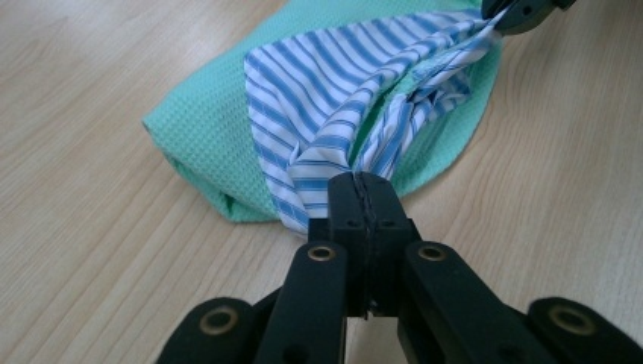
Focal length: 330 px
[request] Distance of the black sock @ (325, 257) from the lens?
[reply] black sock not visible
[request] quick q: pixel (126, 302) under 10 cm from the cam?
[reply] nope
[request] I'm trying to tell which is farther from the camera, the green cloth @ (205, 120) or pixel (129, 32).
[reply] pixel (129, 32)
